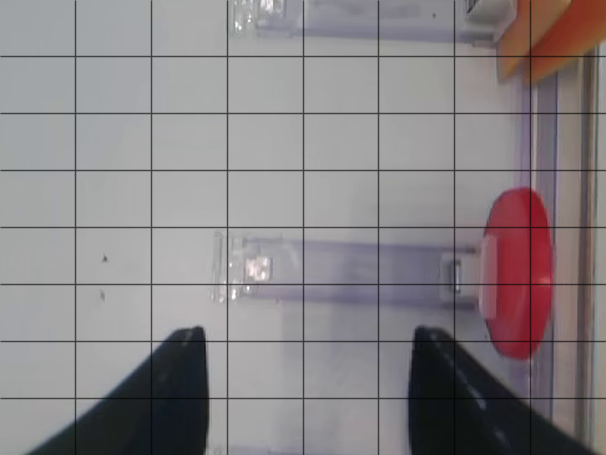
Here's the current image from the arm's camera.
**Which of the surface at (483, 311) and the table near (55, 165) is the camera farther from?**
The table near (55, 165) is the more distant one.

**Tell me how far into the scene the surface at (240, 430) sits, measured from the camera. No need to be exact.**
The surface at (240, 430) sits about 34 centimeters away.

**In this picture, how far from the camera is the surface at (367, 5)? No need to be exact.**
Around 36 centimeters.

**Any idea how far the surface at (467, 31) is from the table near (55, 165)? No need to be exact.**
Somewhere around 25 centimeters.

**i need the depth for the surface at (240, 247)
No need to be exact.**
About 35 centimeters.

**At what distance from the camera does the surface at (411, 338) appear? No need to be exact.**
Maybe 34 centimeters.

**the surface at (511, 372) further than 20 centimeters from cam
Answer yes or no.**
Yes.

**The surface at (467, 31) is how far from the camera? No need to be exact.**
Close to 35 centimeters.

